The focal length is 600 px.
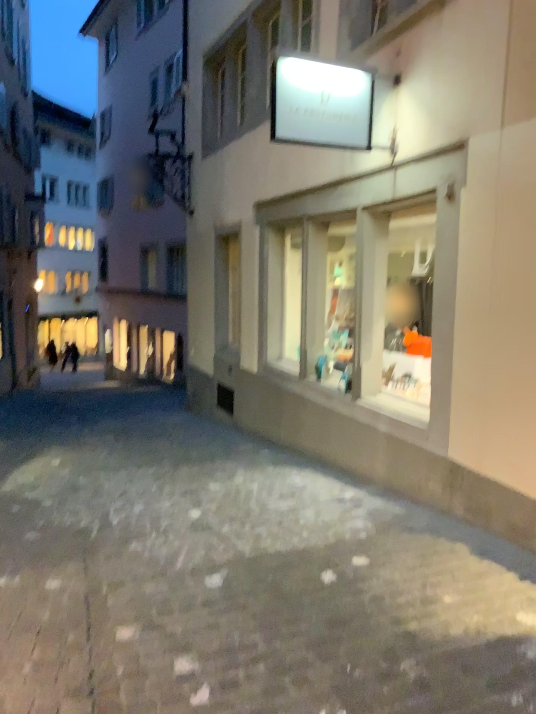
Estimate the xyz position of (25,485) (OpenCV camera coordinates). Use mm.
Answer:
(-1947, 1098, 4793)

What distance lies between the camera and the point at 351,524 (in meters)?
3.81

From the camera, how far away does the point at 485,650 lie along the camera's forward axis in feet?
7.61

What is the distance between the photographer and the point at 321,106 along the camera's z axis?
166 inches

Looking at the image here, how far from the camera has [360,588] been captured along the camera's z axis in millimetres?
2887

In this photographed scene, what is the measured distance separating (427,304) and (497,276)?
0.93m

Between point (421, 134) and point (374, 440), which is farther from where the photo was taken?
point (374, 440)

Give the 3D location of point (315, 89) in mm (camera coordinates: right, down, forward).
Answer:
(341, -1827, 4180)

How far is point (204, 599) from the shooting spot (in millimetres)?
2832

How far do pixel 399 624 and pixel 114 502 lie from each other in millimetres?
2535

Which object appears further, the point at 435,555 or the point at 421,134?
the point at 421,134

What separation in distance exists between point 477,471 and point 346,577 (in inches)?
49.5

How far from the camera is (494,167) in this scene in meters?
3.56

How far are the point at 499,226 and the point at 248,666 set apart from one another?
272 centimetres

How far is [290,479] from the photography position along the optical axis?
4.97 m

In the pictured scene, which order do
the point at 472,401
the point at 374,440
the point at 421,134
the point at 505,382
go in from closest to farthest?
the point at 505,382, the point at 472,401, the point at 421,134, the point at 374,440

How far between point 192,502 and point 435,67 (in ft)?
11.5

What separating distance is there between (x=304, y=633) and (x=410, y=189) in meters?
3.13

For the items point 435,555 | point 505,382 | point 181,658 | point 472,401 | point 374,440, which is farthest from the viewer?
point 374,440

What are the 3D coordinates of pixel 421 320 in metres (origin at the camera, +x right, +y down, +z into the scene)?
(1.19, -0.22, 4.57)

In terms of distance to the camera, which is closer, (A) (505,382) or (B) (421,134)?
(A) (505,382)

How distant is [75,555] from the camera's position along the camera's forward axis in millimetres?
3430

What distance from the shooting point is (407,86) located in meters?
4.38
